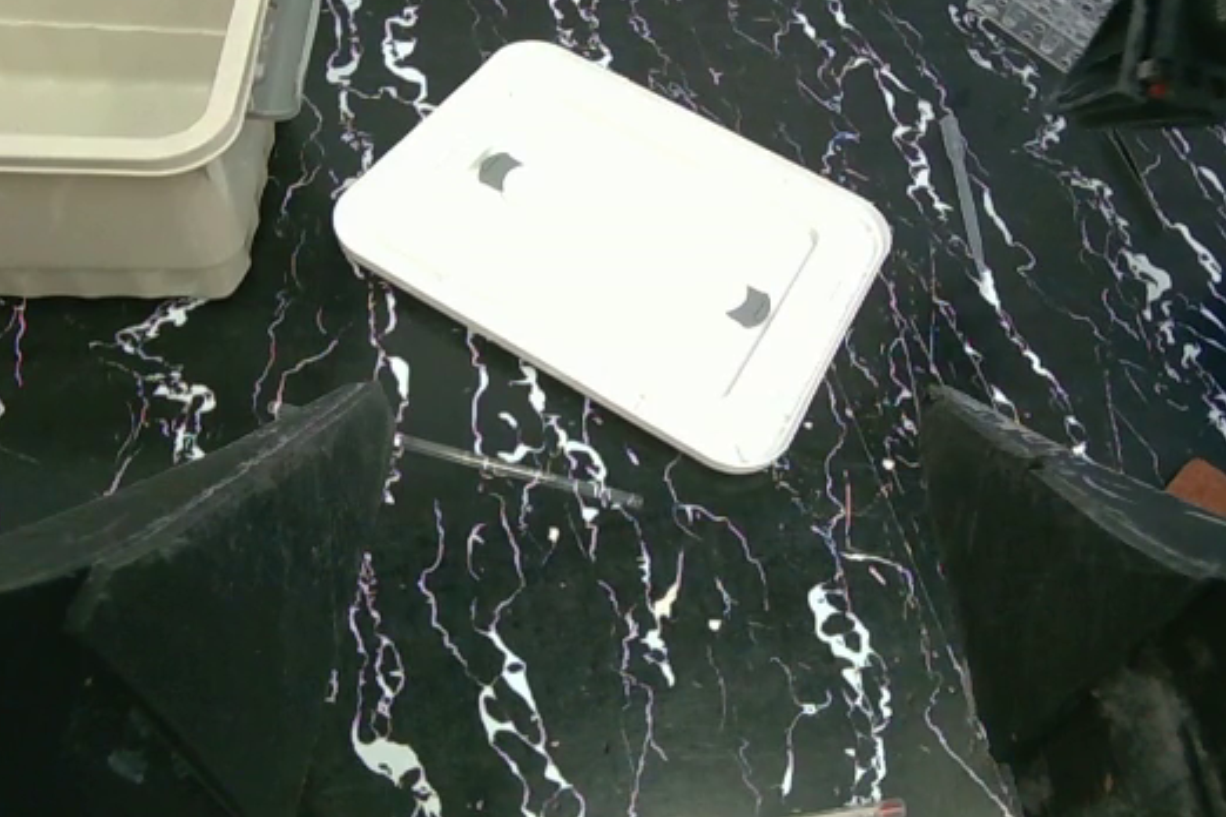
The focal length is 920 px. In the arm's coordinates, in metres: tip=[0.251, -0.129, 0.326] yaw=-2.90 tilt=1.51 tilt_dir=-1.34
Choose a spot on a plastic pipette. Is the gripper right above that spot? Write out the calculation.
Plastic pipette: at (888, 811)
Where the gripper would land: (545, 757)
Error right in the picture ≈ 0.155 m
Error up in the picture ≈ -0.018 m
Picture right, in the arm's axes = (cos(yaw), sin(yaw)) = (cos(-2.90), sin(-2.90)) = (-0.971, -0.239)
Picture up, in the arm's axes = (-sin(yaw), cos(yaw)) = (0.239, -0.971)
Move = error right × picture right + error up × picture up = 0.155 × (-0.971, -0.239) + (-0.018) × (0.239, -0.971) = (-0.155, -0.020) m
Goal = tip + move = (0.251, -0.129) + (-0.155, -0.020) = (0.096, -0.149) m
Distance to move = √((-0.155)² + (-0.020)²) = 0.156 m
Lined up (within 0.02 m)? 0.156 ≥ 0.02, so no
